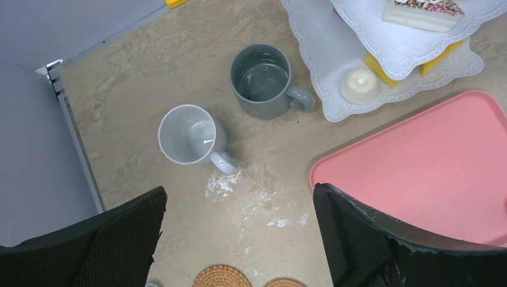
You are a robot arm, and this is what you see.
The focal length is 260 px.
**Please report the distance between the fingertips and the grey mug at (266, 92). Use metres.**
0.317 metres

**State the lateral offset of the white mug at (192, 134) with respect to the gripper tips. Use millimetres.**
Left: 105 millimetres

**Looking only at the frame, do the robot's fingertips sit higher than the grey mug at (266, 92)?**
No

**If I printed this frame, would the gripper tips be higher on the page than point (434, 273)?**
Yes

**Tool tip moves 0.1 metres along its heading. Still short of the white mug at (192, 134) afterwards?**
Yes

